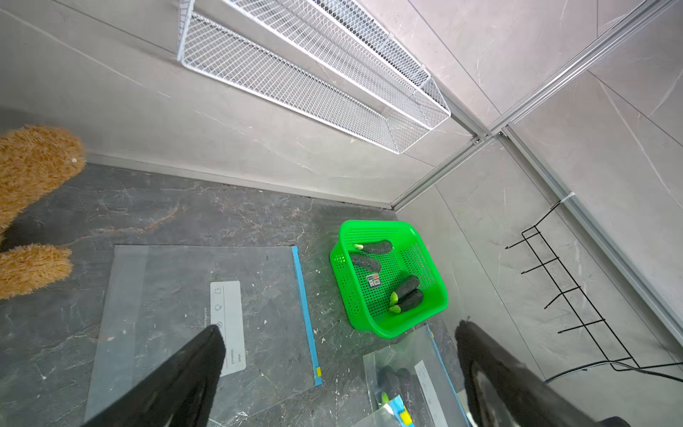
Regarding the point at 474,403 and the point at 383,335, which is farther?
the point at 383,335

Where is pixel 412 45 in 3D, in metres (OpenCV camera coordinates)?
(0.141, -0.292, 0.468)

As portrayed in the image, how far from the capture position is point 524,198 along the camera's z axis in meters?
0.742

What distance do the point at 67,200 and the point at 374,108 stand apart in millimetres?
578

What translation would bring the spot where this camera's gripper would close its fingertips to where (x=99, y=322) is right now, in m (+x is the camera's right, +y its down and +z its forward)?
(-0.326, 0.100, 0.227)

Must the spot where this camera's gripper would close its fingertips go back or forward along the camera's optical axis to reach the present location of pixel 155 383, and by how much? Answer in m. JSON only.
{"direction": "back", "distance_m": 0.029}

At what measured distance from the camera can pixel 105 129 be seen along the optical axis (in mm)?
419

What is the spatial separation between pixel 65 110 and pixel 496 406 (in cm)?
60.4

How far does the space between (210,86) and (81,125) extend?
0.723 feet

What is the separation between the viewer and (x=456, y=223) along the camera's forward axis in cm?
89.0

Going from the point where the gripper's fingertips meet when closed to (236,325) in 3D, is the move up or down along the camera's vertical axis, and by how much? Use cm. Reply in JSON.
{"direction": "down", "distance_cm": 14.9}

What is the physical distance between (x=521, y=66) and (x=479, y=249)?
52.6 centimetres

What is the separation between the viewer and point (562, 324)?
2.150ft

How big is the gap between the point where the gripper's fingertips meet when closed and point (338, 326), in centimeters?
49.9

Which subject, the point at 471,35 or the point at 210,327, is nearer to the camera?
the point at 210,327

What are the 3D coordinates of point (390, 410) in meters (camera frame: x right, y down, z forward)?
(0.102, 0.392, 0.482)

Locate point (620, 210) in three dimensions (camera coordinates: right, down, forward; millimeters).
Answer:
(699, 16, 593)

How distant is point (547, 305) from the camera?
682mm

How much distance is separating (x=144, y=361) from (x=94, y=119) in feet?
1.223

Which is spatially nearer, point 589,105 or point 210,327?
point 210,327

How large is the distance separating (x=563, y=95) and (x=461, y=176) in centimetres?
34.5

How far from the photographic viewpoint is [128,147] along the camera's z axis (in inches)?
18.12

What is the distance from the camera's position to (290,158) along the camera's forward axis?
0.619 metres

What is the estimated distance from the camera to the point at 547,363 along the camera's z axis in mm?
673

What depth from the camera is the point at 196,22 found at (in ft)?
1.034

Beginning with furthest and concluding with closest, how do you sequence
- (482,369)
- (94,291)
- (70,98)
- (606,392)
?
(606,392)
(70,98)
(94,291)
(482,369)

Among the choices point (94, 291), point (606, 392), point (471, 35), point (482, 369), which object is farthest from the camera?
point (606, 392)
